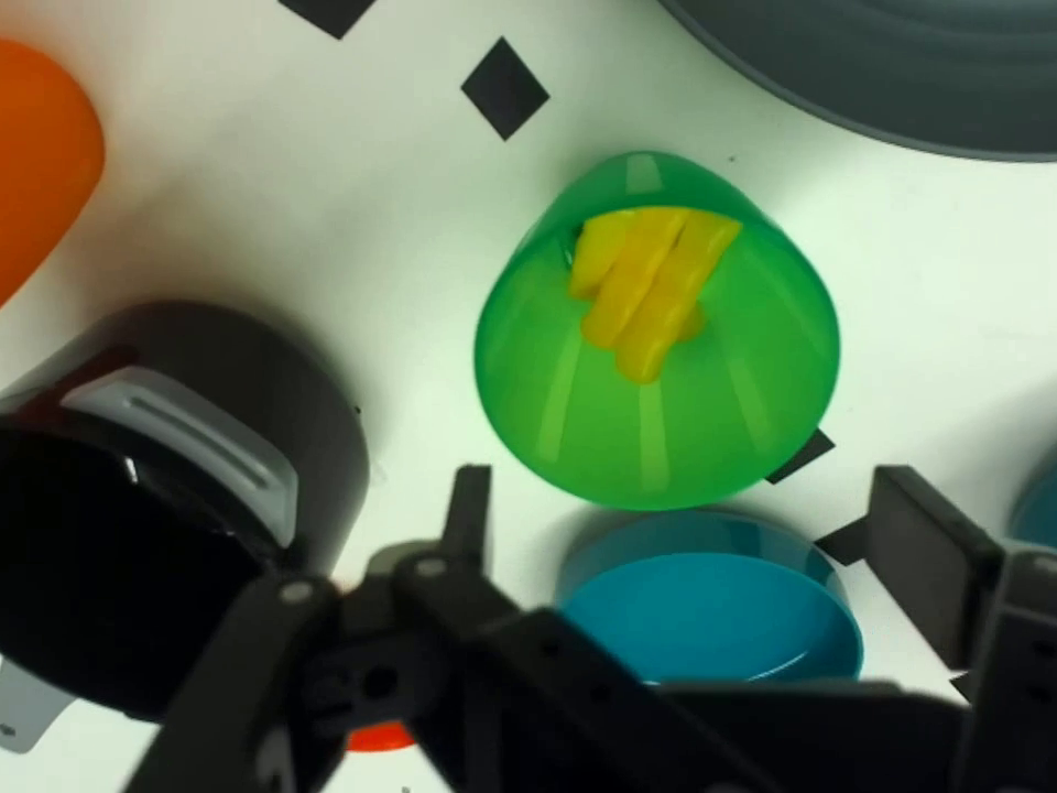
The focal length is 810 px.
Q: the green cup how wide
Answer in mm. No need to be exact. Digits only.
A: 78
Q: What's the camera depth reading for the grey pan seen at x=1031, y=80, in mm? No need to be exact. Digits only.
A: 196
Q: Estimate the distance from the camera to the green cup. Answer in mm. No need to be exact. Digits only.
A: 210
